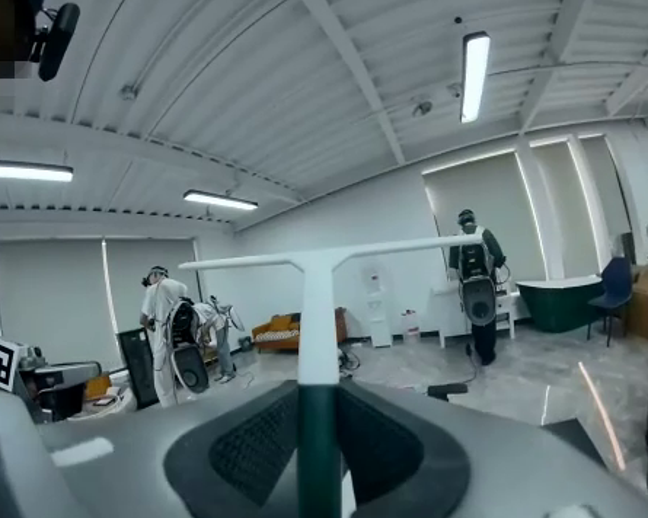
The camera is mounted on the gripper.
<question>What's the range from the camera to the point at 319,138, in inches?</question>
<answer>96.6</answer>
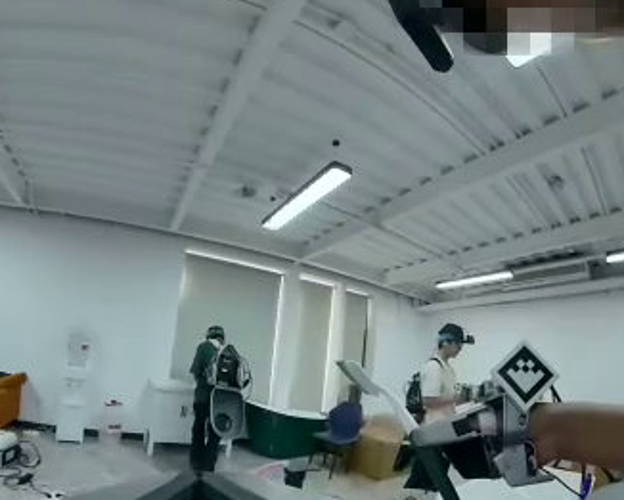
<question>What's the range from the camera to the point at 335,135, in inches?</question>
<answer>90.5</answer>
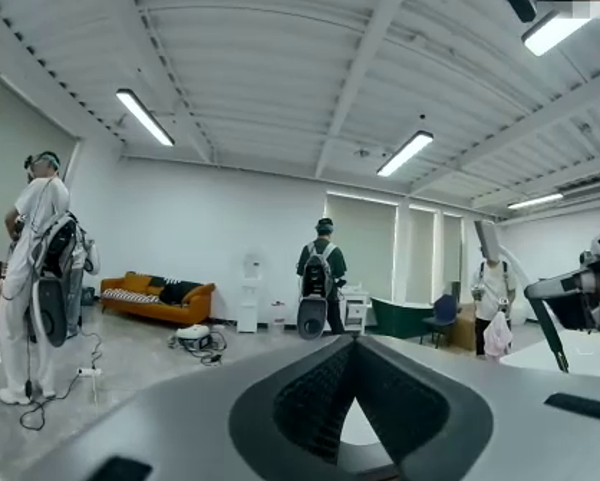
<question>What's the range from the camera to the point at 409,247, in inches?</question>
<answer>158.2</answer>
